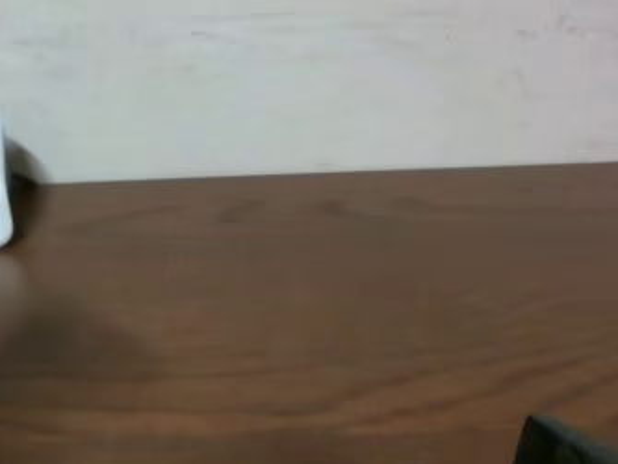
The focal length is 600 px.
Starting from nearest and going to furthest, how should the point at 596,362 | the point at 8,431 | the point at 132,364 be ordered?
the point at 8,431
the point at 132,364
the point at 596,362

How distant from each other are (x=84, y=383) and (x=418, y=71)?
0.404 meters

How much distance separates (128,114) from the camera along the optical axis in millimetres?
556

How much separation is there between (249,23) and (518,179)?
0.943 feet

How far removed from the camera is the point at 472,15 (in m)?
0.558

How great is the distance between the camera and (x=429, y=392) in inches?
13.59

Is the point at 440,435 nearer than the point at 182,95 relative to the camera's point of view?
Yes

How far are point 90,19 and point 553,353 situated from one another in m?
0.443

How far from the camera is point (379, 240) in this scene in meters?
0.493

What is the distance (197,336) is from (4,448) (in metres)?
0.133

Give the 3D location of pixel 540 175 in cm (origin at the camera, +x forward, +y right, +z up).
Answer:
(61.5, 21.3, 5.2)

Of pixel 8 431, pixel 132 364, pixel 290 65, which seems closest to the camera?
pixel 8 431

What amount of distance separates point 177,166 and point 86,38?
14.5 centimetres

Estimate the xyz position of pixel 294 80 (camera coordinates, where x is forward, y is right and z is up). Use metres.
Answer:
(0.562, -0.016, 0.138)

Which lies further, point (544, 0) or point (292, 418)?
point (544, 0)

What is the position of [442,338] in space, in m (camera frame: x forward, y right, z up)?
(0.388, 0.080, -0.066)

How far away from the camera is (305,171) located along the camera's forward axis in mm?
608

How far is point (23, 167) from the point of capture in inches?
22.32

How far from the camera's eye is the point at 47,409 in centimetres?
31.3

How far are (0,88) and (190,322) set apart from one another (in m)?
0.317

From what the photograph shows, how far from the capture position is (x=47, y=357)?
35.1 cm

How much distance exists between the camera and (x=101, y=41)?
1.711ft

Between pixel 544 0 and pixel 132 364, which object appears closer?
pixel 132 364
